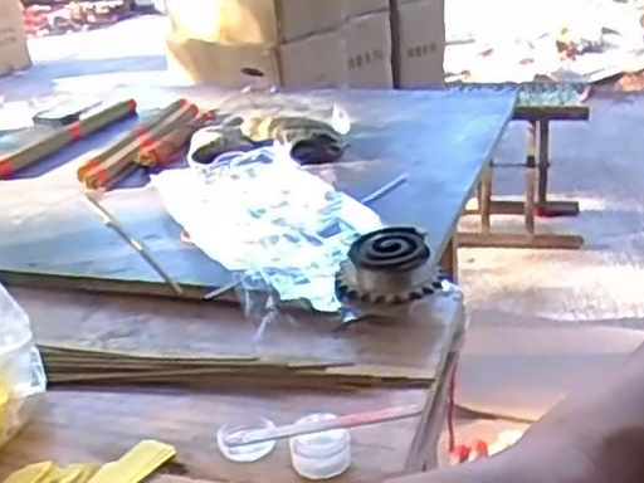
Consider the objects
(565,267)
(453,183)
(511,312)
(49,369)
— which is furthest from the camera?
(565,267)

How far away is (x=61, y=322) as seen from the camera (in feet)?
2.396

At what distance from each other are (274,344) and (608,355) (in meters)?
0.815

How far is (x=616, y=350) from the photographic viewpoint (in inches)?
52.36

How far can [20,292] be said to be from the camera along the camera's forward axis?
0.767 m

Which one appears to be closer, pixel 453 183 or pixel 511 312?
pixel 453 183

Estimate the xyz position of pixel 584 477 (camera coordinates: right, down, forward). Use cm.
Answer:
(7.6, 6.9, 24.6)

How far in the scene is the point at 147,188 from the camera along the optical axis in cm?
96.4

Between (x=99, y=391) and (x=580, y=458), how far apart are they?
44.1 cm

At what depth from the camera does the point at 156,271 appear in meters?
0.759

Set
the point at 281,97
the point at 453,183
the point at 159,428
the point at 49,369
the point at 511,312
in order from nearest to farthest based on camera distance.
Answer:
the point at 159,428 < the point at 49,369 < the point at 453,183 < the point at 281,97 < the point at 511,312

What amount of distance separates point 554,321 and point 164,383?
0.981 meters

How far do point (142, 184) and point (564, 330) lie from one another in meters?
0.780

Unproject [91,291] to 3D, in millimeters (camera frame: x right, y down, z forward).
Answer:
(-206, 44, 758)

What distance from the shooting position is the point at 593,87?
271.9 cm

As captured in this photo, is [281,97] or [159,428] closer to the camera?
[159,428]

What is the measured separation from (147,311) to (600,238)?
4.213 feet

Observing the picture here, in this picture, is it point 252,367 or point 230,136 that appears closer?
point 252,367

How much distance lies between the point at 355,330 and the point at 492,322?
80.7 centimetres

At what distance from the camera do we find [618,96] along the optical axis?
2671 mm

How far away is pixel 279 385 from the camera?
0.605 metres

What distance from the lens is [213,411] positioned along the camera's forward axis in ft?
1.927

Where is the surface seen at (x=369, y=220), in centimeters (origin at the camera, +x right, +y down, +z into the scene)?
(4.5, -2.0, 81.4)
